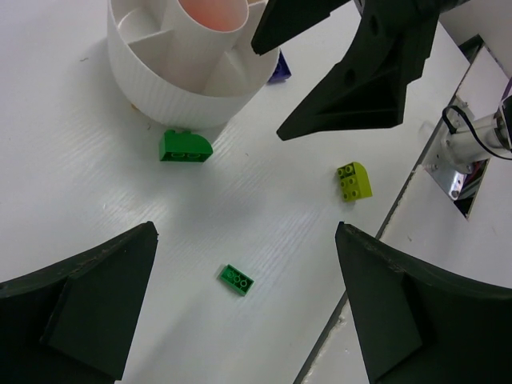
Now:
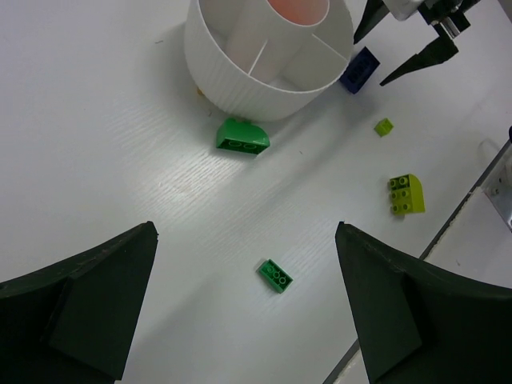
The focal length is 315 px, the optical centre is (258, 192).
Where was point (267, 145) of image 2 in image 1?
[211, 152]
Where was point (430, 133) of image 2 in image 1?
hidden
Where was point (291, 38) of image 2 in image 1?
[216, 45]
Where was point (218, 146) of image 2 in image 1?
[161, 158]
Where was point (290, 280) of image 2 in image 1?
[251, 282]
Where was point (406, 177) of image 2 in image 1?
[351, 165]
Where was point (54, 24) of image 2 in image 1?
out of view
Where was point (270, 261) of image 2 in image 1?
[229, 266]
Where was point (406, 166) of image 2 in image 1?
[350, 154]
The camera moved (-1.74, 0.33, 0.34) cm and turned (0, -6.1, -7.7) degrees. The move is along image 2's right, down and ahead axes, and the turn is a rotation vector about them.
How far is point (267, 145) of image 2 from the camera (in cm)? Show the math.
In image 1: (211, 152)
Lens distortion: small
Without the rotation = (211, 152) rotated by (0, 6.1, 7.7) degrees = (250, 149)
Shift in x = 250 - 267 = -17 px
Pixels from centre = 250 - 258 = -8 px
Depth = (focal length * move right - pixels from centre * move ahead) / shift = (315 * (-1.74) - (-8) * 0.34) / (-17) = (-548.1 - (-2.72)) / (-17) = -545.38 / (-17) = 32.1 cm
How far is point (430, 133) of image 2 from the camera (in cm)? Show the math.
In image 1: hidden, so can't triangulate
Depth ~ 44.7 cm
